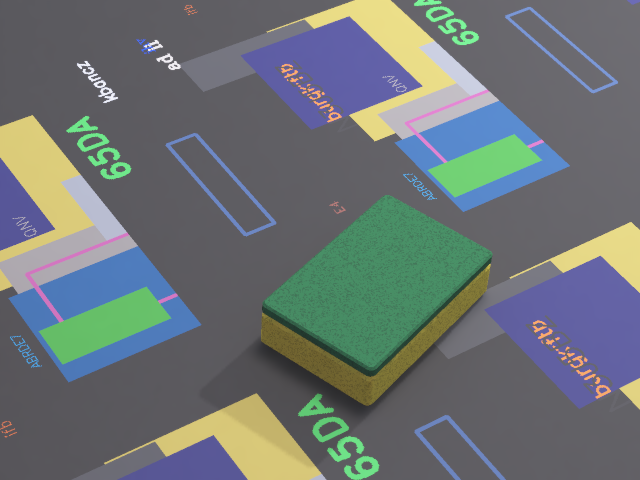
I'm trying to tell which is farther from the camera, pixel column 530, row 105 or the sponge at column 375, row 298.
1: pixel column 530, row 105 2: the sponge at column 375, row 298
Answer:
1: pixel column 530, row 105
I want to know how far pixel column 505, row 408 is from the camera.
1: 174 mm 2: 284 mm 3: 763 mm 4: 466 mm
Answer:
3: 763 mm
In this image, is pixel column 366, row 431 over 400 mm away from the camera?
1: No 2: Yes
Answer:
2: Yes
Checking: how far is pixel column 402, row 282 from my camera right now?
1: 778 mm 2: 487 mm 3: 304 mm
Answer:
1: 778 mm
what is distance of pixel column 482, row 255 to the camera
1: 3075 mm 2: 1958 mm 3: 1246 mm 4: 793 mm
Answer:
4: 793 mm
How far does the camera sit from pixel column 422, row 237?
1: 799 mm 2: 541 mm
Answer:
1: 799 mm
